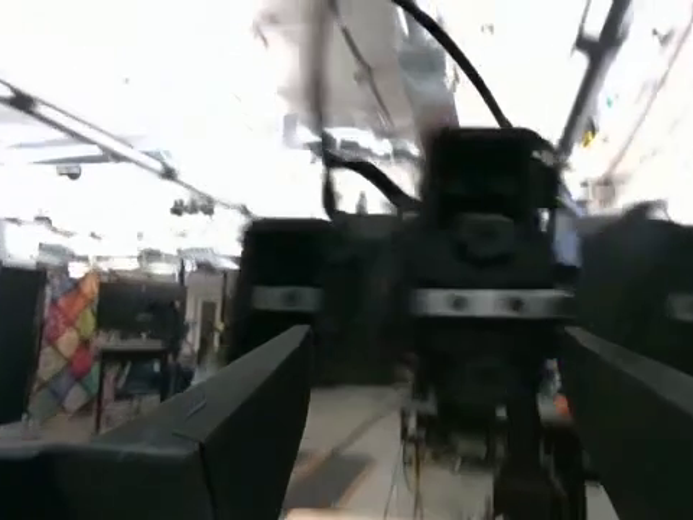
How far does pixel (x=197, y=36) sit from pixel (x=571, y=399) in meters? 3.3 meters.
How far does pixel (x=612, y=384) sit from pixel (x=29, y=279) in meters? 5.3 meters.
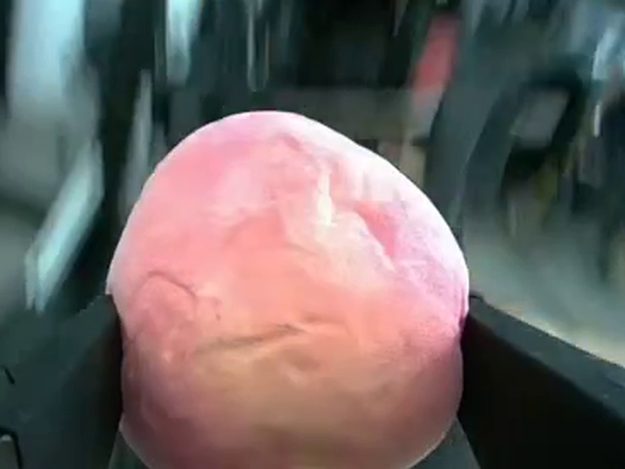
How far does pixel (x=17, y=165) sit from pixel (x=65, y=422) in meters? 0.8 meters.
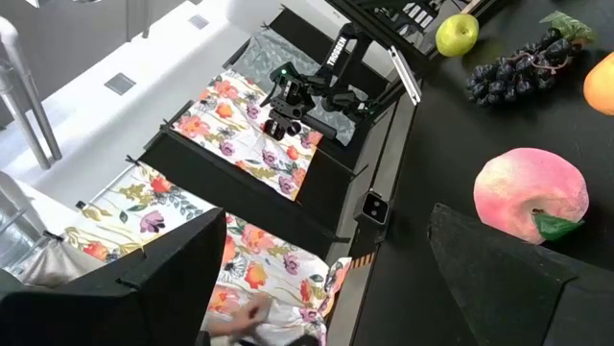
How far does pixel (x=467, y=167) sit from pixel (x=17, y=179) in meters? 3.1 meters.
